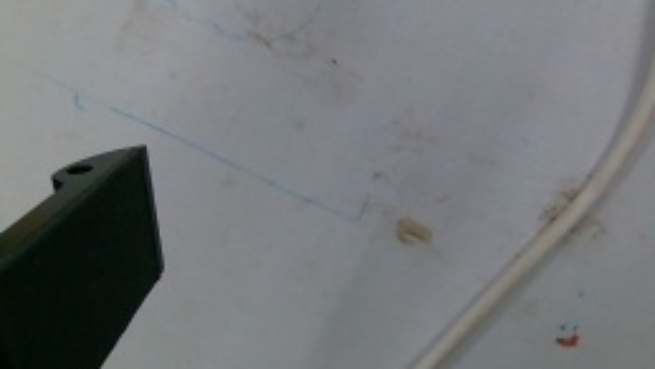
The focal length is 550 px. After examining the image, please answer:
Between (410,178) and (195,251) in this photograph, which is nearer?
(410,178)

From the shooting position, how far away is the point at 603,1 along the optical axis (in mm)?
204

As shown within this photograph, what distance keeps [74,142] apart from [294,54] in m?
0.116

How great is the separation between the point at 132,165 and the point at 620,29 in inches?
7.61

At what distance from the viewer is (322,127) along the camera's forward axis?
23.8cm

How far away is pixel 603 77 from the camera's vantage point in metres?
0.208

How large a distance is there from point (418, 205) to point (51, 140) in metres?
0.177

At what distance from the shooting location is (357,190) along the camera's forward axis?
23.8 cm

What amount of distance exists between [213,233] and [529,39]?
0.162 meters

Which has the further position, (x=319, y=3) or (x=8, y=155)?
(x=8, y=155)

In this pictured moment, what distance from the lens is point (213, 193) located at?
0.255 m

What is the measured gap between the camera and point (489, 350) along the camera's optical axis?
23.5cm

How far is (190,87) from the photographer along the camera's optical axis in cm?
25.0

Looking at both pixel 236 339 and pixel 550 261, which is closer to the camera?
pixel 550 261

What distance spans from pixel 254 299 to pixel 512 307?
4.52 inches

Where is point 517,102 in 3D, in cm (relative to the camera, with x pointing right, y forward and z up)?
(7.7, 21.7, 3.4)

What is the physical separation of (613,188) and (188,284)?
0.192 metres

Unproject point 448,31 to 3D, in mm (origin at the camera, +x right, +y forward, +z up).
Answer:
(50, 220, 63)

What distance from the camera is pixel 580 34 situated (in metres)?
0.208

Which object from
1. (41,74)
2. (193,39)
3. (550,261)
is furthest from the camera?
(41,74)

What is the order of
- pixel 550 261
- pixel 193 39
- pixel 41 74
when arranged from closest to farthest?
pixel 550 261, pixel 193 39, pixel 41 74

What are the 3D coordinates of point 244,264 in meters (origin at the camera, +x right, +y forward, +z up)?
(-0.037, 0.256, -0.036)

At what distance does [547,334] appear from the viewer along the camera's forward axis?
0.748ft
